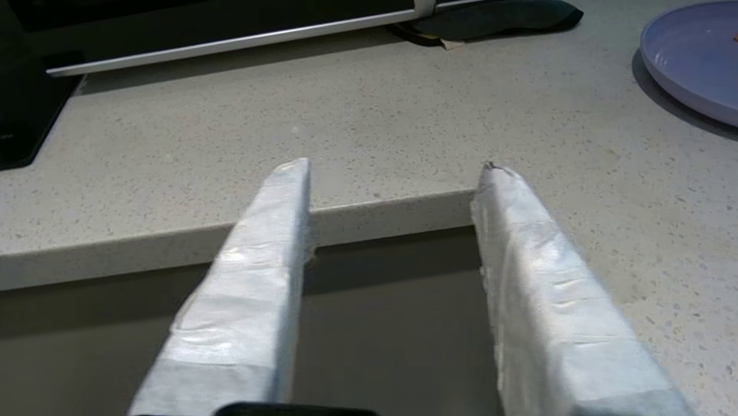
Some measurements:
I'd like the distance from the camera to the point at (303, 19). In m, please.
0.462 metres

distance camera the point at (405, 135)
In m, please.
0.391 metres

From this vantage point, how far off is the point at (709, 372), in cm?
24.8 centimetres

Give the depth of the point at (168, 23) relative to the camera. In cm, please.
44.3 centimetres

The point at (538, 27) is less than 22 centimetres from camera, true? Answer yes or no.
No

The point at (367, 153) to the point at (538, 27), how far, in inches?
9.3 inches

